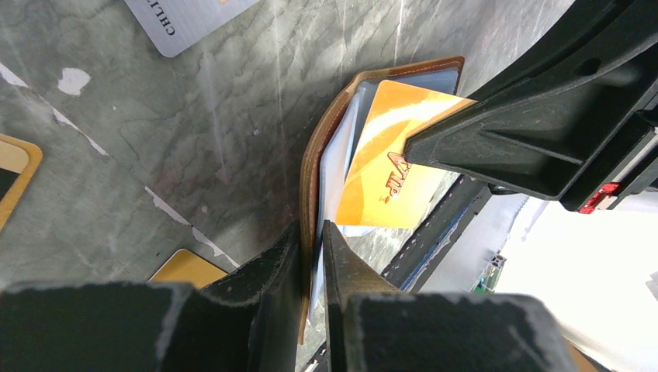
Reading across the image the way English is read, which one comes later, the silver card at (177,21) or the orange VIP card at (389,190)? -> the orange VIP card
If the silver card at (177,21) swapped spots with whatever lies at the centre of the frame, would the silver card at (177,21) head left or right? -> right
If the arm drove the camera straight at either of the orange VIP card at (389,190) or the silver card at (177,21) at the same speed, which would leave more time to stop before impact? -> the orange VIP card
